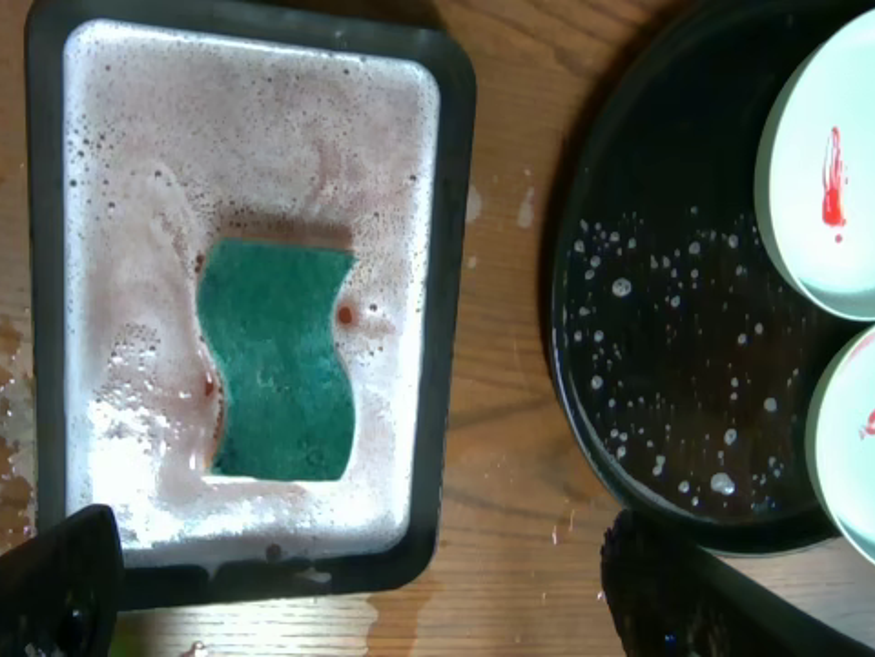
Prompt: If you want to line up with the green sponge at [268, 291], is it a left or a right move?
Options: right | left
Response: left

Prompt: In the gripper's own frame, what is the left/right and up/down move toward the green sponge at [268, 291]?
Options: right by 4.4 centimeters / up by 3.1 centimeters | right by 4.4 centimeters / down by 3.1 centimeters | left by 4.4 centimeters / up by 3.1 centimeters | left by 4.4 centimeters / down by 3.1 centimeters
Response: left by 4.4 centimeters / down by 3.1 centimeters

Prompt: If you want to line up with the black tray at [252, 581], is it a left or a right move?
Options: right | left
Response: left

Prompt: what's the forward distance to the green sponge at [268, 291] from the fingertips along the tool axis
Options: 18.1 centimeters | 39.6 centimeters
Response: 18.1 centimeters

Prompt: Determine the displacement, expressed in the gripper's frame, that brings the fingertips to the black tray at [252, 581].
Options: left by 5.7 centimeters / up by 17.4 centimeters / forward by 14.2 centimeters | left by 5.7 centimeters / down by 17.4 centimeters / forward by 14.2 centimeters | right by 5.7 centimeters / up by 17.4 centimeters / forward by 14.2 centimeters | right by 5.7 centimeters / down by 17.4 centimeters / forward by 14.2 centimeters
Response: left by 5.7 centimeters / down by 17.4 centimeters / forward by 14.2 centimeters

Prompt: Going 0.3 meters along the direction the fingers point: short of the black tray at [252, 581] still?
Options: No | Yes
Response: No

